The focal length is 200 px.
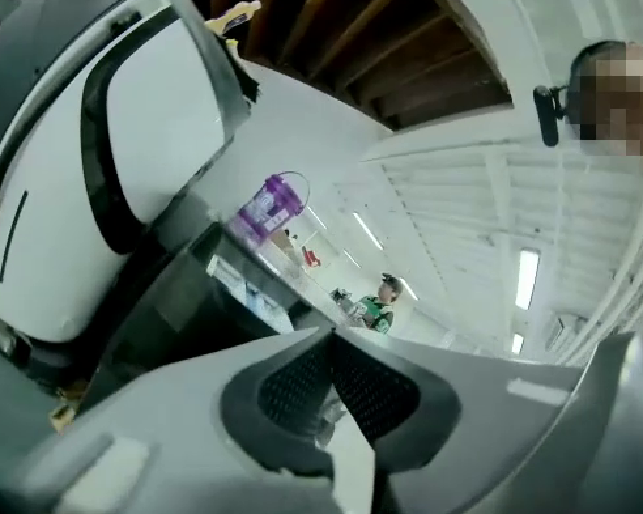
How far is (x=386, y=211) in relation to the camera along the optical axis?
3.58 metres

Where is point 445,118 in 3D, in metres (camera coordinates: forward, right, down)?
(1.250, 1.052, -1.149)

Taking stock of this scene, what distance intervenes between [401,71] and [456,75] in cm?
38.7

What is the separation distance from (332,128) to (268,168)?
0.72 metres

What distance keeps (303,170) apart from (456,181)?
1.70 metres

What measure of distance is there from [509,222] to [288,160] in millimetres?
2252

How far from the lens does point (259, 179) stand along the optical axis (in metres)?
1.58

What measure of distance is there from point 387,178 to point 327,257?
4.49 meters

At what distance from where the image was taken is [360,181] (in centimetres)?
345.7

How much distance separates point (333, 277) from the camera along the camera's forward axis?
275.83 inches

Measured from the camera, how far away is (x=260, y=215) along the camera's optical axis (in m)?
0.59

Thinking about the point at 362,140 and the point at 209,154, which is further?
the point at 362,140

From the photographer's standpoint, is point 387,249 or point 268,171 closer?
point 268,171

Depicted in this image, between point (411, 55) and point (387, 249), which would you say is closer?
point (411, 55)

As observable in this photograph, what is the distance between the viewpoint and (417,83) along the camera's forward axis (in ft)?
3.54

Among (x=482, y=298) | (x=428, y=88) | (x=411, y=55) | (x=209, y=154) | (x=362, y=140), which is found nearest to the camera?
(x=209, y=154)

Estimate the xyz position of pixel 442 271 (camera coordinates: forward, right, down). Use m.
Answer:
(3.642, 2.443, 0.338)

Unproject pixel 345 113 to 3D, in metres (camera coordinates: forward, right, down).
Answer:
(1.591, 0.229, -1.378)

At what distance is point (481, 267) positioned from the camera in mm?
2567

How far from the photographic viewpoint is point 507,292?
225.4 centimetres

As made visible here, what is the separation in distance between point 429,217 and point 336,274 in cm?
456.7

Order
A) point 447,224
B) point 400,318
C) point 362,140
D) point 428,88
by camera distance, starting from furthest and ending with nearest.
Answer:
point 400,318
point 447,224
point 362,140
point 428,88

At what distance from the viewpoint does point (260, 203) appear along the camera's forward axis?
584mm
